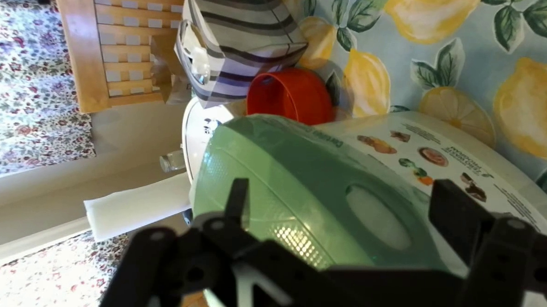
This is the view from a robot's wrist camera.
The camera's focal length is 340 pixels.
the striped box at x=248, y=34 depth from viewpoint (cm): 40
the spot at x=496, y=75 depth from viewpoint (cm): 29
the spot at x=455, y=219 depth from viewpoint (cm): 14
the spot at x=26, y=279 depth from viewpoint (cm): 155
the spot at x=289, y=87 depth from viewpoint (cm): 40
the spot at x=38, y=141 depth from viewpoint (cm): 170
